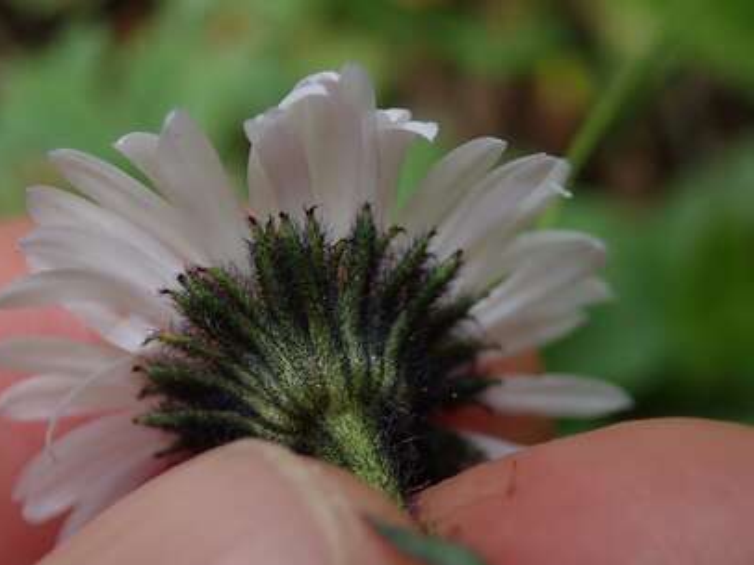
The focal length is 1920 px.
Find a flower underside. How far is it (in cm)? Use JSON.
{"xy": [324, 354], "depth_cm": 9.1}
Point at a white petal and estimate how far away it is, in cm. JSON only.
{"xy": [84, 294], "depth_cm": 9.3}
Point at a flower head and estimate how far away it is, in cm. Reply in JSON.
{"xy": [294, 300], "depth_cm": 9.2}
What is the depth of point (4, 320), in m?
0.113
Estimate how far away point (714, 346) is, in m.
0.133
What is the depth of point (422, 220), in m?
0.096
